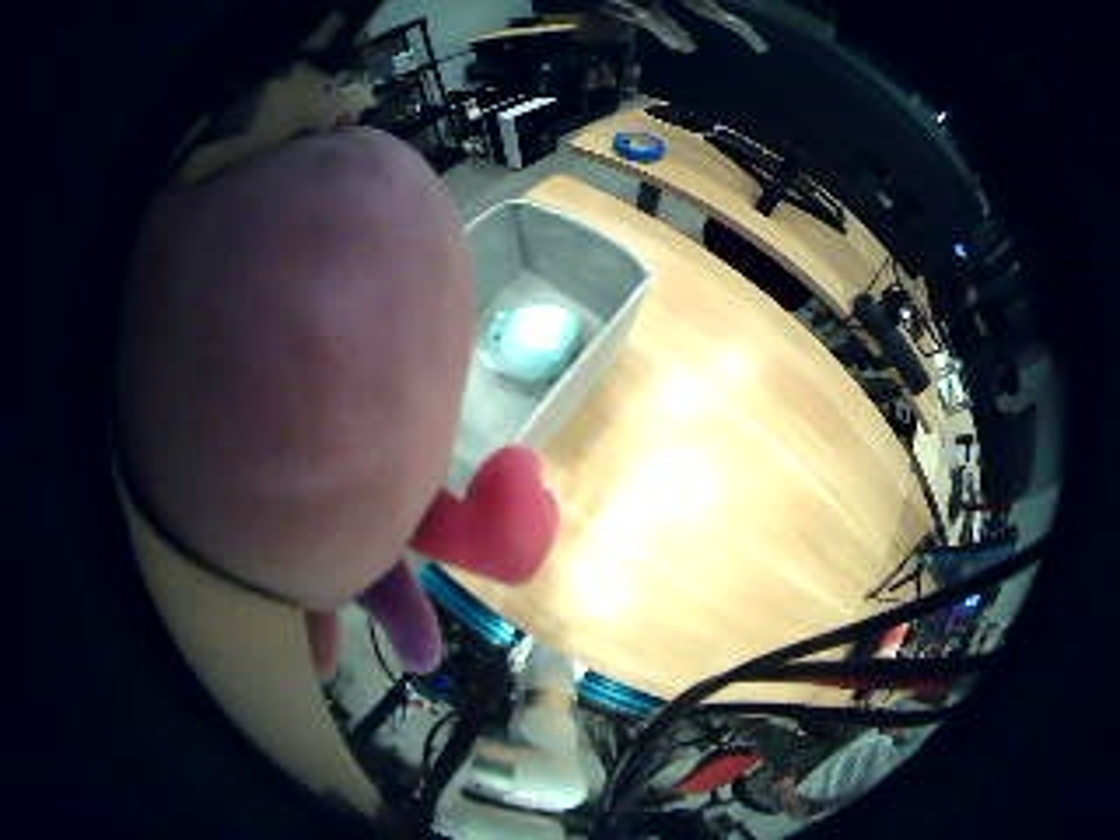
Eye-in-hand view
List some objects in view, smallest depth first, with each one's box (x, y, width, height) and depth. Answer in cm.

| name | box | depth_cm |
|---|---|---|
| light blue round object | [483, 304, 98, 81] | 31.6 |
| gray storage bin | [452, 200, 199, 290] | 39.3 |

